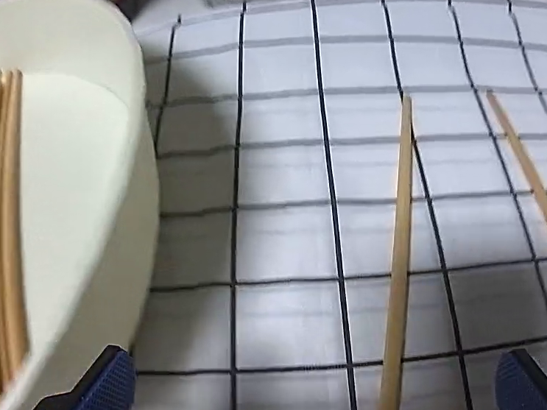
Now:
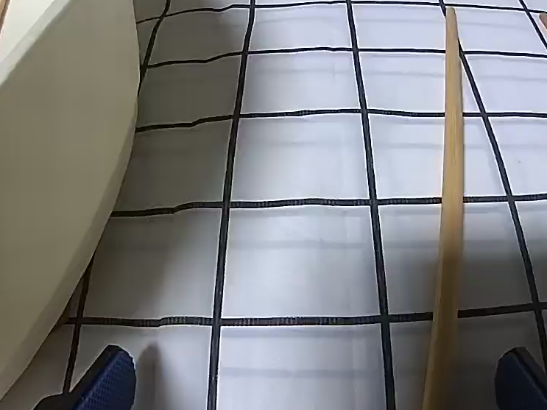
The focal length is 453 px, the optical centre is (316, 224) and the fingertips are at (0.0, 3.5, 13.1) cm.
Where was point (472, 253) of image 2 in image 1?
[413, 315]
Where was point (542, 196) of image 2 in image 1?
[470, 267]
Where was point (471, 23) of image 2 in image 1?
[424, 108]
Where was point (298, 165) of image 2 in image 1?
[283, 249]
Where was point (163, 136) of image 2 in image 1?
[178, 223]
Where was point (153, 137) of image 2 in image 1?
[170, 224]
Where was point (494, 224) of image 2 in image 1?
[431, 291]
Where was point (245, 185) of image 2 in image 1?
[244, 267]
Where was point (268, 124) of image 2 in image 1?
[259, 213]
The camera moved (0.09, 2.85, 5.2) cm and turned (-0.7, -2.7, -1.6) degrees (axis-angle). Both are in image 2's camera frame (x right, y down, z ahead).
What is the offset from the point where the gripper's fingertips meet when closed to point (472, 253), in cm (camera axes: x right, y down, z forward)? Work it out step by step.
Same point in image 1: (413, 315)
Lens distortion: small
With the camera's turn undone = (413, 315) rotated by (0.7, 2.7, 1.6) degrees = (433, 313)
Disparity in y = 313 − 253 = 60 px
Pixels from centre = 313 − 224 = 89 px
Depth = (focal length × move down − pixels from centre × move ahead) ÷ disparity = (453 × 2.85 − 89 × 5.2) ÷ 60 = (1291.05 − 462.8) ÷ 60 = 828.25 ÷ 60 = 13.8 cm
Right of the camera ≈ 5.0 cm
Down from the camera ≈ 0.9 cm
From the fingertips = (right, down, depth) − fingertips = (5.0, 0.9, 13.8) − (0.0, 3.5, 13.1) = (5.0, -2.6, 0.7) cm
Between the fingers? no
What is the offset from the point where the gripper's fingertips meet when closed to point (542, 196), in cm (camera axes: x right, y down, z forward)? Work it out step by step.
Same point in image 1: (470, 267)
Lens distortion: large, but it has little effect on this depth
With the camera's turn undone = (470, 267) rotated by (0.7, 2.7, 1.6) degrees = (493, 267)
Disparity in y = 267 − 196 = 71 px
Pixels from centre = 267 − 224 = 43 px
Depth = (focal length × move down − pixels from centre × move ahead) ÷ disparity = (453 × 2.85 − 43 × 5.2) ÷ 71 = (1291.05 − 223.6) ÷ 71 = 1067.45 ÷ 71 = 15.0 cm
Right of the camera ≈ 8.2 cm
Down from the camera ≈ -1.0 cm
From the fingertips = (right, down, depth) − fingertips = (8.2, -1.0, 15.0) − (0.0, 3.5, 13.1) = (8.2, -4.5, 1.9) cm
Between the fingers? no
